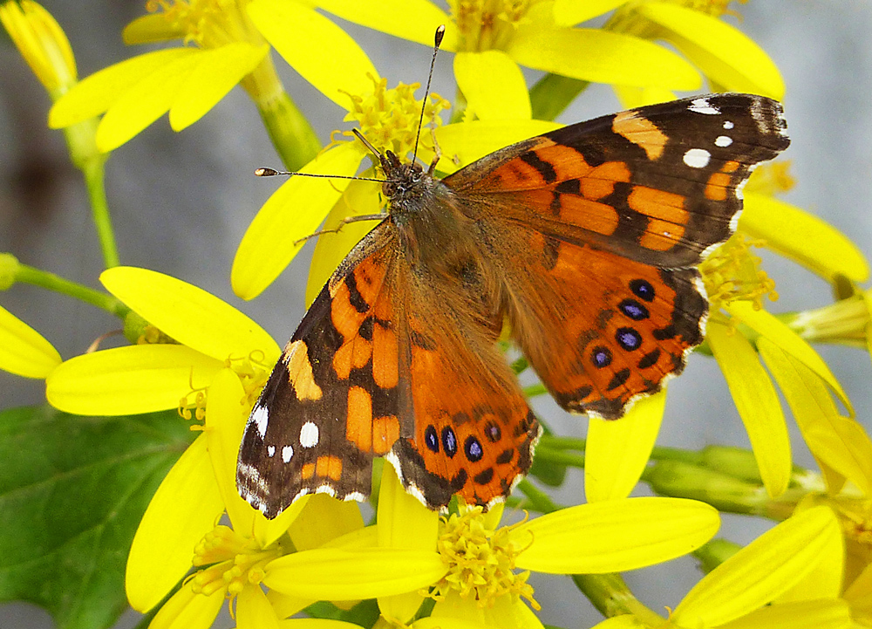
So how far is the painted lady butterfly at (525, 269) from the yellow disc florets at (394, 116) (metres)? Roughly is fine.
About 0.02 metres
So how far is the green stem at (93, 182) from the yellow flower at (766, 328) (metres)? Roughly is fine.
About 0.07 metres
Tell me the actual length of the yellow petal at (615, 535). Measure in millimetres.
About 16 millimetres
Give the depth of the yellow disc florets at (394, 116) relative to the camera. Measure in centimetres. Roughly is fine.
About 11 centimetres
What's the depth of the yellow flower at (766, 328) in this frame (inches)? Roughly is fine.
About 4 inches
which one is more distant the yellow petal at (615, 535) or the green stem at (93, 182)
The green stem
